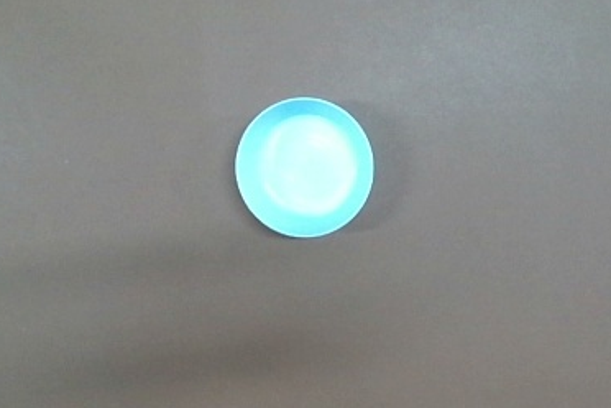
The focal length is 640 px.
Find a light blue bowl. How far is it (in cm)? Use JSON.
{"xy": [306, 155], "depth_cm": 58.5}
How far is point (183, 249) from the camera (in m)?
0.612
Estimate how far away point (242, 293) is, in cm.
62.0
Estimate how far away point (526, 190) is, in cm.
58.8
